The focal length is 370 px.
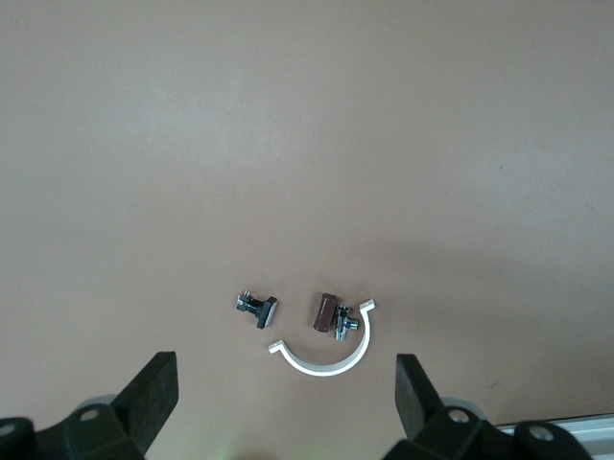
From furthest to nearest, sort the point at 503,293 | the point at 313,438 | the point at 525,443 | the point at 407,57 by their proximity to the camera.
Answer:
the point at 313,438, the point at 503,293, the point at 407,57, the point at 525,443

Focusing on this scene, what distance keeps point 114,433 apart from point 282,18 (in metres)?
0.626

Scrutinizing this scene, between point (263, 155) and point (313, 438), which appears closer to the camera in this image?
point (263, 155)

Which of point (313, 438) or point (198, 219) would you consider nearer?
point (198, 219)

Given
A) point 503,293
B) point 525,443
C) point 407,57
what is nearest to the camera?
point 525,443

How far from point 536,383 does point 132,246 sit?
751 mm

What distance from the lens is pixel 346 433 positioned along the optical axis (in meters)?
0.680

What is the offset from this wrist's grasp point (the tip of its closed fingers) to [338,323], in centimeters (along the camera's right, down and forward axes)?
(5.8, 9.0, 46.7)

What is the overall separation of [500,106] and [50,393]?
0.941m

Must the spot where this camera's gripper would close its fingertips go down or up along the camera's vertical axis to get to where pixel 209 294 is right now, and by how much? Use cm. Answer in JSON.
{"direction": "down", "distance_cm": 4.4}

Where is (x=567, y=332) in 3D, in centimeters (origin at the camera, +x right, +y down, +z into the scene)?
(44.6, 17.0, 63.8)

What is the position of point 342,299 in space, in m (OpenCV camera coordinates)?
(0.055, 0.113, 0.644)

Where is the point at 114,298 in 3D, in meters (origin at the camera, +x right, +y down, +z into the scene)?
(-0.348, 0.115, 0.659)

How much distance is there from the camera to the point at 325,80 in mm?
593

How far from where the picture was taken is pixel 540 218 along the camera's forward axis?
0.612 metres

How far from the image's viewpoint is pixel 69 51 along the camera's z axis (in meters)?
0.601

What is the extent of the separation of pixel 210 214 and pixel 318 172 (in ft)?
0.639

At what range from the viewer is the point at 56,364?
681 mm

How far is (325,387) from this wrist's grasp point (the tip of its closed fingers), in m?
0.549

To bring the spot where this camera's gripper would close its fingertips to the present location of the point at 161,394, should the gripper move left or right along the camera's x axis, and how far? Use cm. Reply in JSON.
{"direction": "left", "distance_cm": 4.4}

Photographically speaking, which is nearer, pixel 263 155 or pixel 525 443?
pixel 525 443

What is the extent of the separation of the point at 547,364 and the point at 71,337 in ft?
2.801

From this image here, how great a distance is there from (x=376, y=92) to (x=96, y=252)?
0.549 meters

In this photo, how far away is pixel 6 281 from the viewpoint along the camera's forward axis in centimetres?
66.1

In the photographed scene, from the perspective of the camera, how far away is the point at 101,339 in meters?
0.671

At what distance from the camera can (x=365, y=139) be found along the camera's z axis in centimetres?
60.4

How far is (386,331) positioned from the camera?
0.649 meters
